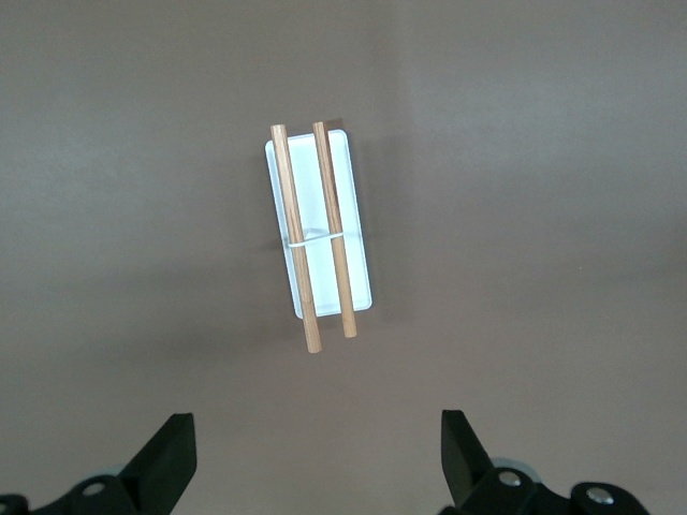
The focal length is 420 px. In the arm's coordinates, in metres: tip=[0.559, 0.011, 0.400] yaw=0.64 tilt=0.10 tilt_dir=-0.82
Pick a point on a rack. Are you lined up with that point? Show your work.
Rack: at (318, 237)
Going straight down, the gripper lands at: (334, 267)
Error right in the image ≈ -0.017 m
Error up in the image ≈ 0.034 m
Image right, in the arm's axes = (cos(yaw), sin(yaw)) = (cos(0.64), sin(0.64)) = (0.802, 0.597)
Image up, in the arm's axes = (-sin(yaw), cos(yaw)) = (-0.597, 0.802)
Move = error right × image right + error up × image up = -0.017 × (0.802, 0.597) + 0.034 × (-0.597, 0.802) = (-0.034, 0.017) m
New position = tip + move = (0.559, 0.011) + (-0.034, 0.017) = (0.525, 0.028) m
Length of the move = √((-0.034)² + 0.017²) = 0.038 m
Lined up (within 0.02 m)? 0.038 ≥ 0.02, so no
